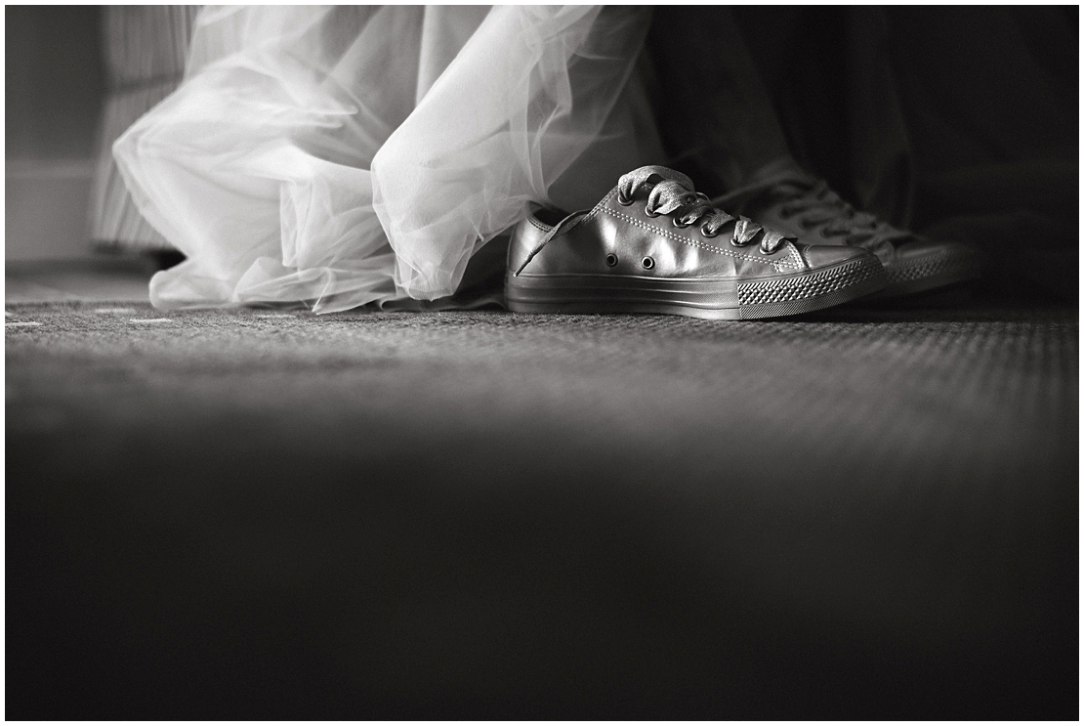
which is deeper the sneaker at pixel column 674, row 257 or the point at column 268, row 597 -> sneaker at pixel column 674, row 257
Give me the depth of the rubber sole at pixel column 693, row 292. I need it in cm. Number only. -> 75.5
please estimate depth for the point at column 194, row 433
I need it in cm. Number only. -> 47.9
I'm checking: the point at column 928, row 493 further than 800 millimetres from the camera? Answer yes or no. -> no
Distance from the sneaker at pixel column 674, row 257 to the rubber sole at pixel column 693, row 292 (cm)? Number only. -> 2.7
